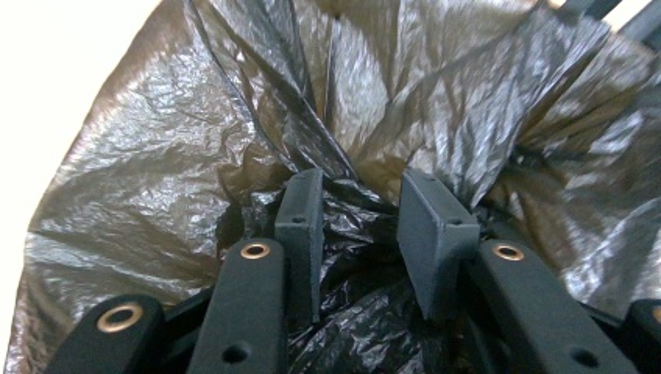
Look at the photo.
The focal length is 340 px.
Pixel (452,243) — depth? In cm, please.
Pixel (452,243) sits about 7.5 centimetres away.
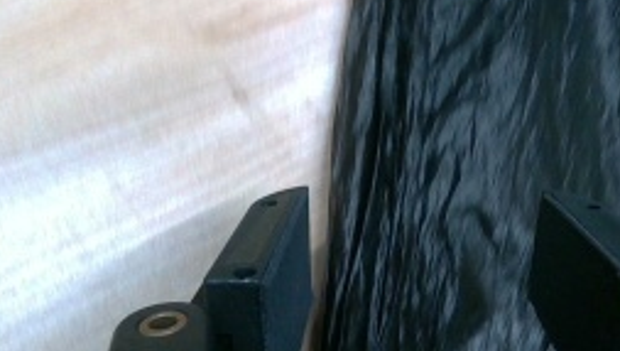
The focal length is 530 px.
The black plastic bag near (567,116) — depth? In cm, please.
The black plastic bag near (567,116) sits about 13.1 centimetres away.
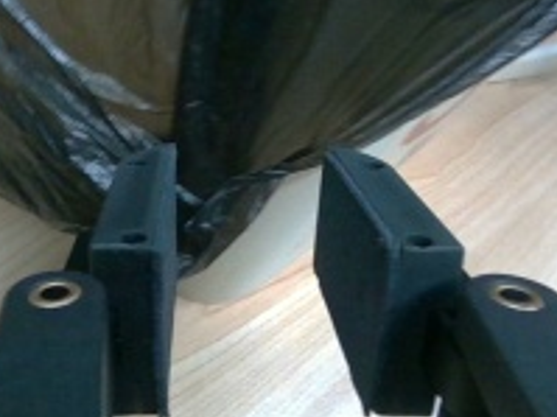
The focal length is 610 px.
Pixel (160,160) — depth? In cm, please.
Pixel (160,160) sits about 10.0 centimetres away.
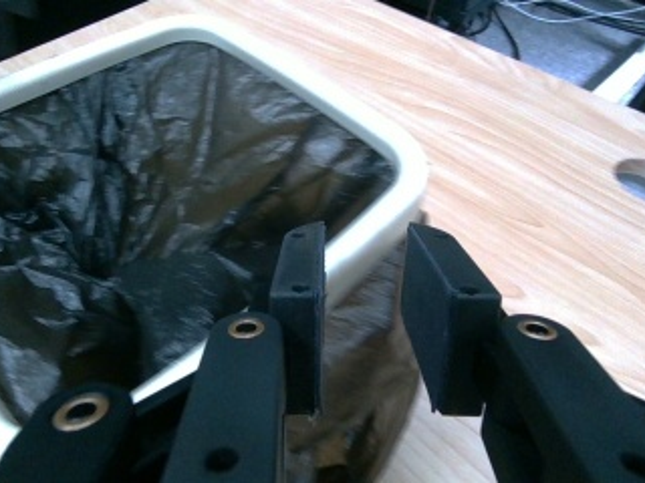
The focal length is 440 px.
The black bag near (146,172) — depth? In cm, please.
The black bag near (146,172) sits about 18.5 centimetres away.
